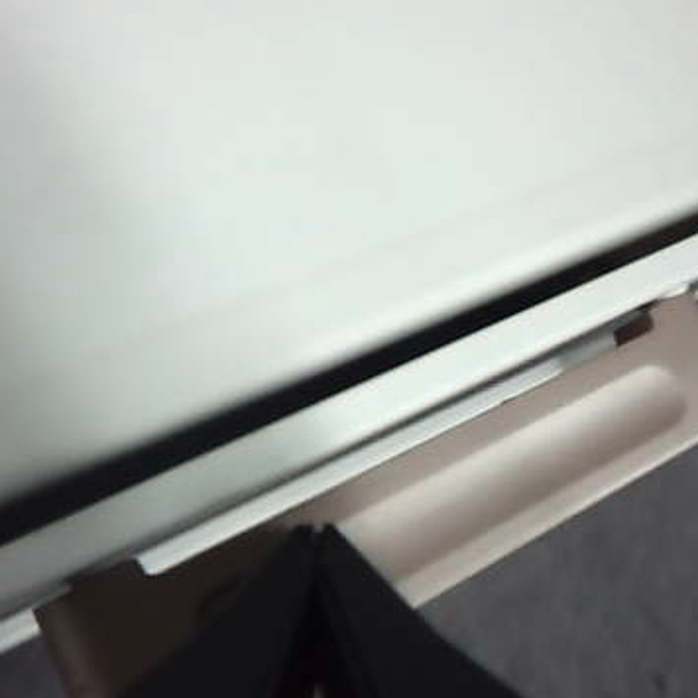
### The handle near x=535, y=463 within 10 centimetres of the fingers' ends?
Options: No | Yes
Yes

